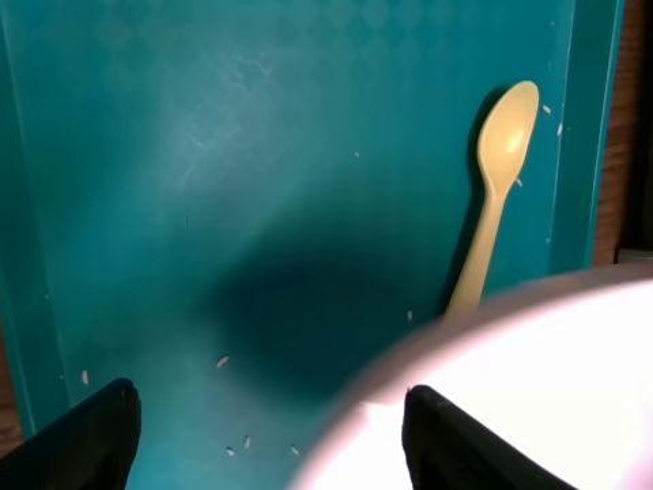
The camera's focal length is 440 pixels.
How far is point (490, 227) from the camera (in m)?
0.230
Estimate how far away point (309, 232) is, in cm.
21.3
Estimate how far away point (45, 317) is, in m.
0.185
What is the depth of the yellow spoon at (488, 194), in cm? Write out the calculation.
Real size ≈ 12.1 cm
Endpoints: (456, 311), (520, 83)
Apparent size = √((520 - 456)² + (311 - 83)²) = 237 px
Distance from the camera = focal length × real size / apparent size = 440 × 12.1 / 237 = 22.5 cm
